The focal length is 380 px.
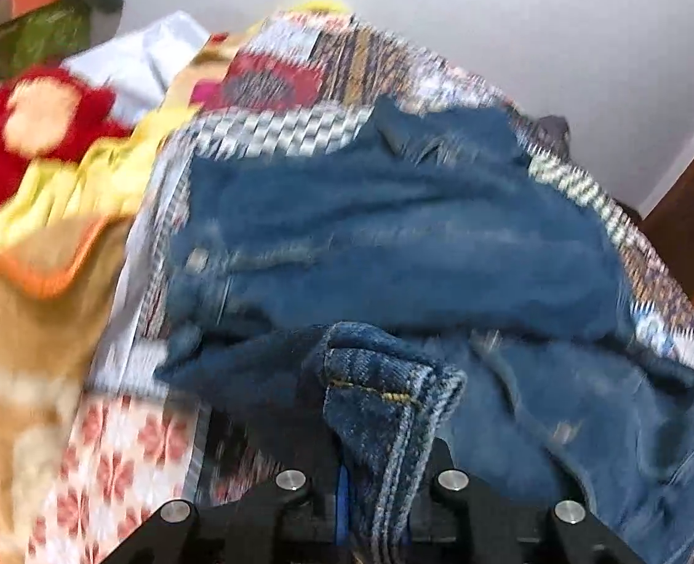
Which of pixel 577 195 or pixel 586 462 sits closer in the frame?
pixel 586 462

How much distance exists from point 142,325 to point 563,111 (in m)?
1.92

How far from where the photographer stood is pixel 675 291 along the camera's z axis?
432 mm

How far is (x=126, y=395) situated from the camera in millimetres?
247

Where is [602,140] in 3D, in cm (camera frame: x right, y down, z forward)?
(133.2, -79.1, 157.5)

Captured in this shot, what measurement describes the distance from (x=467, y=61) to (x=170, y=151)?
57.74 inches

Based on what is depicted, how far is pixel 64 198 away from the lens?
0.26 metres

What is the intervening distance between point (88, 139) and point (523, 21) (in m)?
1.58

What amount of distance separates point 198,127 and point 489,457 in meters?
0.42

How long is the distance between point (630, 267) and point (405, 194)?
36.8 cm

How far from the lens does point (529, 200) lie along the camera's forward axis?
1.254ft

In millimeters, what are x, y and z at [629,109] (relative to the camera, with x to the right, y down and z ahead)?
(1420, -936, 1387)

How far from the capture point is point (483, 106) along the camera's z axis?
42.7 cm

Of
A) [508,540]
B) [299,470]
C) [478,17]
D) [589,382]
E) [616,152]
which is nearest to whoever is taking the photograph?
[508,540]

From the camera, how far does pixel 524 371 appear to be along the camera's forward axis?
0.862 ft

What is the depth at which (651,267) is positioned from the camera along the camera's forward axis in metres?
0.46

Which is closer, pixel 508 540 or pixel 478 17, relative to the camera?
pixel 508 540

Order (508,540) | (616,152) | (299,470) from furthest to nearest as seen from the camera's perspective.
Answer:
(616,152), (299,470), (508,540)

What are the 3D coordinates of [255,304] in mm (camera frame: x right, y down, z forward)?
(-64, 15, 258)

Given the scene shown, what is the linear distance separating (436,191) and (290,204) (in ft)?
0.46

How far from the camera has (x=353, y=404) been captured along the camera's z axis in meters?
0.10

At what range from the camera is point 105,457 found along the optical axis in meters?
0.22

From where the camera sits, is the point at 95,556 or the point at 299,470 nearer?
the point at 299,470
